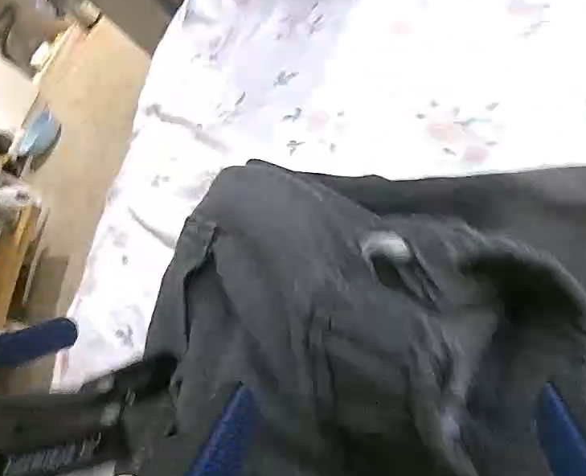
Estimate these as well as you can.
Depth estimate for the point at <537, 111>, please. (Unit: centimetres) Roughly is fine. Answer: Depth: 22cm.
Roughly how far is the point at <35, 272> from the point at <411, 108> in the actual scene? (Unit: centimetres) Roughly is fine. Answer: It comes to 156cm.
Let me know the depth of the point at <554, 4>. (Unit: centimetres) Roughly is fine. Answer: I'd say 24cm.
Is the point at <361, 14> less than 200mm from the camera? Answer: No.
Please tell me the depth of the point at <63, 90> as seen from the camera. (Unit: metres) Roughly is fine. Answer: Roughly 2.12m from the viewpoint.
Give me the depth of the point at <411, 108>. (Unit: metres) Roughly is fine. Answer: 0.26m, roughly.
